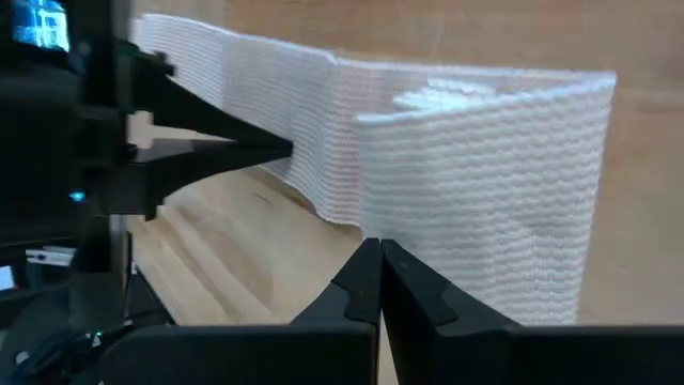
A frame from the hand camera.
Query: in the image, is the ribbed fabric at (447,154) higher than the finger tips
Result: Yes.
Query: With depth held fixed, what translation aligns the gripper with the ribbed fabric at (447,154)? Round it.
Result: Right by 2cm, then up by 3cm.
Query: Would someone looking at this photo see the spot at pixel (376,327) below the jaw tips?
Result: Yes.
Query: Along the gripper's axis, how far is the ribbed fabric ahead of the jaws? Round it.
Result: 1cm.
